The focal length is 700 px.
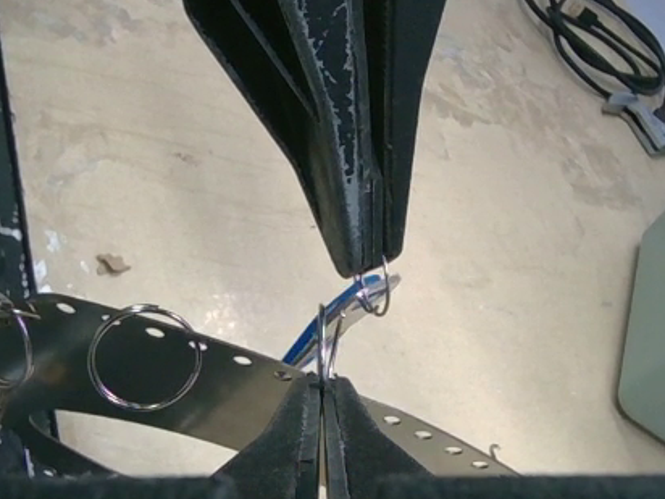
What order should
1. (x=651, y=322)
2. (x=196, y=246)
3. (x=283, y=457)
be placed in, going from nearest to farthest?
(x=283, y=457)
(x=196, y=246)
(x=651, y=322)

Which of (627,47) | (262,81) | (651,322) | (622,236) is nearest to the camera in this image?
(262,81)

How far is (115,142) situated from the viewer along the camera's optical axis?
1.305ft

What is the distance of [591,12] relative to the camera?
2.442 feet

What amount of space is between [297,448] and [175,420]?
0.07 metres

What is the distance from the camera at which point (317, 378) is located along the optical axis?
13.8cm

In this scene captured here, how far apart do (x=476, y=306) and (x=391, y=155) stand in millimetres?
316

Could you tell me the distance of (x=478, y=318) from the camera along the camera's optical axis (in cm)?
43.3

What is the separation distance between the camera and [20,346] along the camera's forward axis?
162 millimetres

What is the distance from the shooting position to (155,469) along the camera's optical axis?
0.30 metres

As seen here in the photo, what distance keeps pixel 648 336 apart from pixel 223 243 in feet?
0.88

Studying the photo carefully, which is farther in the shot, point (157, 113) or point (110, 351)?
point (157, 113)

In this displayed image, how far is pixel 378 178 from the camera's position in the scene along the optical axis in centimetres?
14.1

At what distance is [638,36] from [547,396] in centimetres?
52.8

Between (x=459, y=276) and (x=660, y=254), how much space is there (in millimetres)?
155

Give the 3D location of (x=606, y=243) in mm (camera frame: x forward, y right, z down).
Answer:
(534, 209, -5)

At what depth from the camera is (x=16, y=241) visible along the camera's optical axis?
337mm

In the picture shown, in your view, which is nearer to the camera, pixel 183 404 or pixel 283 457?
pixel 283 457

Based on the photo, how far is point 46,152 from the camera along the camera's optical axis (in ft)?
1.23

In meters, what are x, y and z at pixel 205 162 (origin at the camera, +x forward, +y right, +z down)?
(0.416, -0.075, -0.052)

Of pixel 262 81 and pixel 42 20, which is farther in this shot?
pixel 42 20

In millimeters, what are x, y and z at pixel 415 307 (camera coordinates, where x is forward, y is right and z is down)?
(418, 49, 35)

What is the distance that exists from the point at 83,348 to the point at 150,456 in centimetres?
16.5
